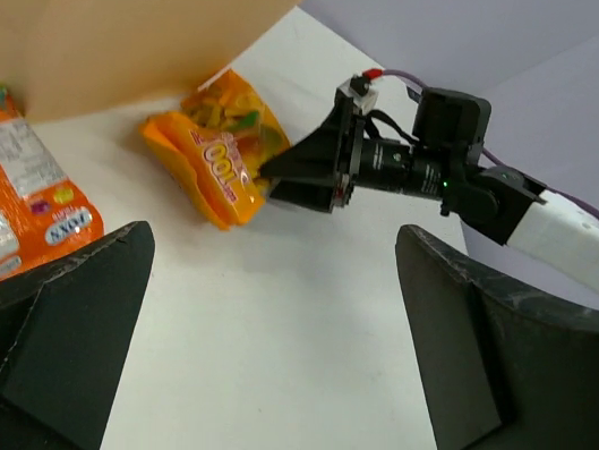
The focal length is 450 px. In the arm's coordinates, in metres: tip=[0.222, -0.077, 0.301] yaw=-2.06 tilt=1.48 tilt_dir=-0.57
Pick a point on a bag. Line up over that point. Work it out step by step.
Bag: at (104, 7)
Going straight down, the gripper lands at: (22, 355)
Offset right in the image ≈ -0.056 m (measured parallel to the ground, though from here the point appears right of the landing spot)
Offset up in the image ≈ 0.174 m
Image right, in the arm's axes = (cos(yaw), sin(yaw)) = (cos(-2.06), sin(-2.06)) = (-0.470, -0.883)
Image up, in the arm's axes = (-sin(yaw), cos(yaw)) = (0.883, -0.470)
Move = offset right × image right + offset up × image up = -0.056 × (-0.470, -0.883) + 0.174 × (0.883, -0.470) = (0.180, -0.032) m
New position = tip + move = (0.222, -0.077) + (0.180, -0.032) = (0.402, -0.109) m
Distance to move = √(0.180² + (-0.032)²) = 0.183 m
Lined up to begin with (within 0.02 m)? 0.183 ≥ 0.02, so no
